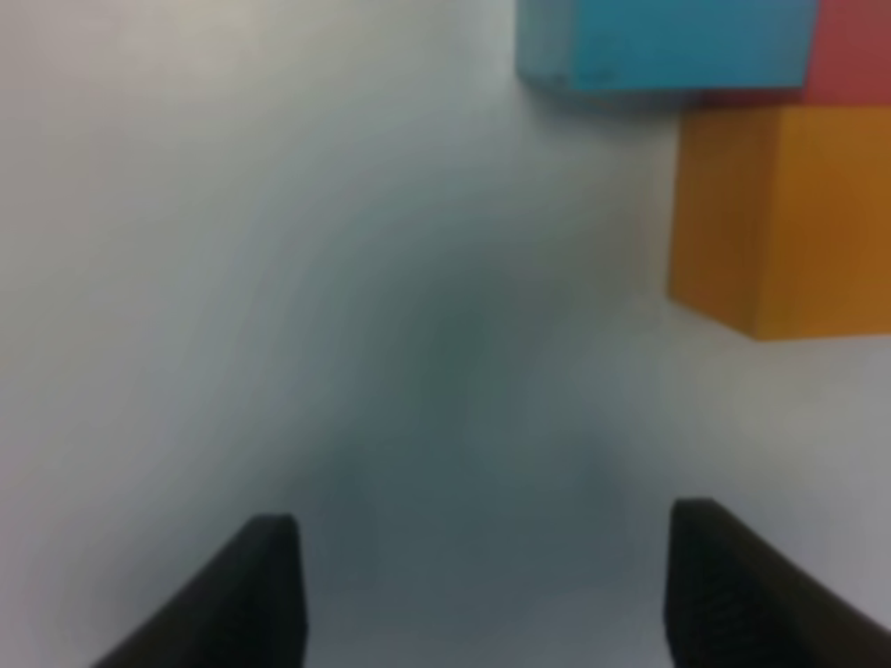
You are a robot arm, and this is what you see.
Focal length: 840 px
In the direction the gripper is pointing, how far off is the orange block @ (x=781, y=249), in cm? 4.2 cm
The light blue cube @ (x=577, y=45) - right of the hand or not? yep
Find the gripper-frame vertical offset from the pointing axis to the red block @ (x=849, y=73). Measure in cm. 6.1 cm up
